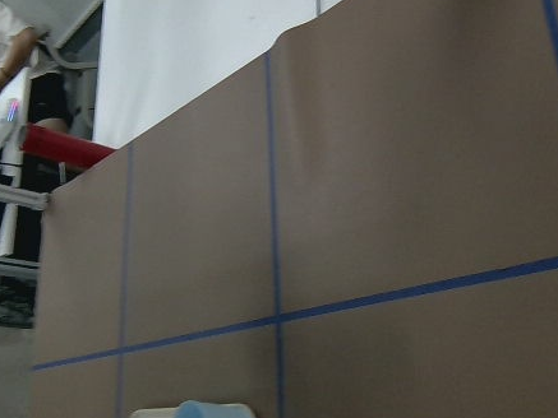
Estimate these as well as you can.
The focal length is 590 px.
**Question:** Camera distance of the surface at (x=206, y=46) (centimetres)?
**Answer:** 122.2

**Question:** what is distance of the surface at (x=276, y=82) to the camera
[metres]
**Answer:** 0.849

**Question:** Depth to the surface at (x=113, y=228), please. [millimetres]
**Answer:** 1139

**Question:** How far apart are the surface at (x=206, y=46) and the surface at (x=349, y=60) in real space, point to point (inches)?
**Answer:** 21.8

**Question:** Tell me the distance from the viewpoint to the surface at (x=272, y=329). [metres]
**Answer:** 0.749

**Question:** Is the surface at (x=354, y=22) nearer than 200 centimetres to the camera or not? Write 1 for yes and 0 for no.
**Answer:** 1

